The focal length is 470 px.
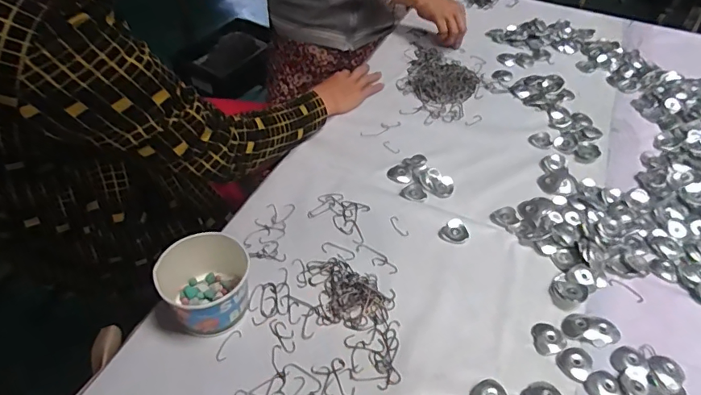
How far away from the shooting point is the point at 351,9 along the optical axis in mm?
1120

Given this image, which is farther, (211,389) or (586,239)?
(586,239)

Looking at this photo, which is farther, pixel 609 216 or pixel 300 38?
pixel 300 38

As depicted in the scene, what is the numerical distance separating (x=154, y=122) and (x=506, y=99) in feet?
1.994

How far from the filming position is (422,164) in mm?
714

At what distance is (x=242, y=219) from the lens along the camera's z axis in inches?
25.15

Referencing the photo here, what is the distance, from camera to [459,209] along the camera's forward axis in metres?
0.653

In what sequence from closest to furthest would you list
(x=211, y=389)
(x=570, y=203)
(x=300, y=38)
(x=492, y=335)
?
(x=211, y=389) < (x=492, y=335) < (x=570, y=203) < (x=300, y=38)

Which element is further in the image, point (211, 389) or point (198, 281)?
point (198, 281)

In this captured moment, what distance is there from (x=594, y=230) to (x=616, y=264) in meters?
0.052

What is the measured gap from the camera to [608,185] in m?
0.686

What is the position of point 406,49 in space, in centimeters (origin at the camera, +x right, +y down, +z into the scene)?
(11.2, -29.6, 95.0)

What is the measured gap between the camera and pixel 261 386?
1.584 ft

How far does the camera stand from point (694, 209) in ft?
2.141

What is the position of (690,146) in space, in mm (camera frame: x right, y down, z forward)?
(534, -80, 744)

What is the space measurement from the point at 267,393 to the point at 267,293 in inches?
4.68

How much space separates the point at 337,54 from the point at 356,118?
460 millimetres

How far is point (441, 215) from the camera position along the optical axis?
649 millimetres

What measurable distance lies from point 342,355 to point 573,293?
27.8 cm

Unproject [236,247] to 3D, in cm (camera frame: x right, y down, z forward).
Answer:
(-13.3, 5.8, 55.6)

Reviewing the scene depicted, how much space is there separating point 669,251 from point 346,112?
50.8 cm

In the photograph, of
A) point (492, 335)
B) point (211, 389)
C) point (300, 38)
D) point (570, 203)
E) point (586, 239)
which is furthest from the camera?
point (300, 38)

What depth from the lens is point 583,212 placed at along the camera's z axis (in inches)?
25.65
